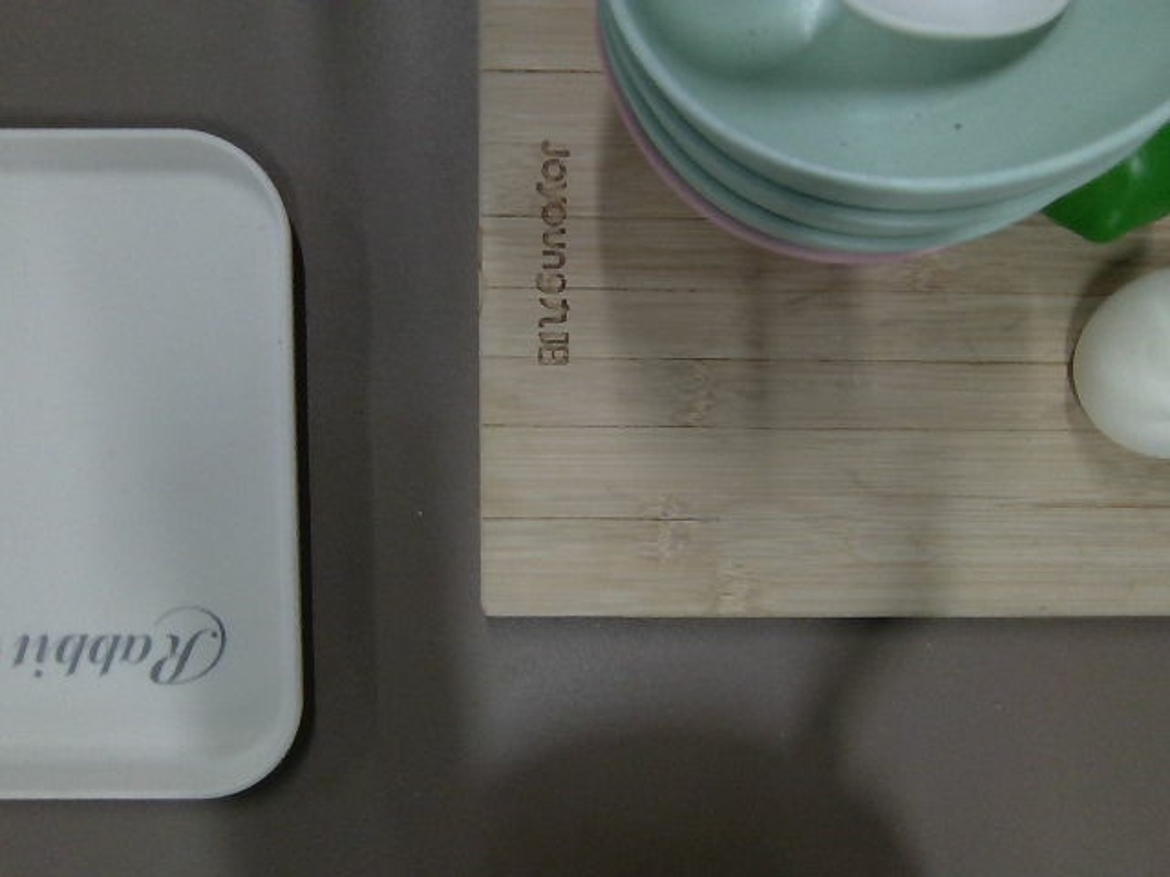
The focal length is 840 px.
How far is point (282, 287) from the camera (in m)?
0.288
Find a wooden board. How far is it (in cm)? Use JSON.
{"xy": [821, 455], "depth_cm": 28.2}
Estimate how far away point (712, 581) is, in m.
0.284
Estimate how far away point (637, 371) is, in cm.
27.8
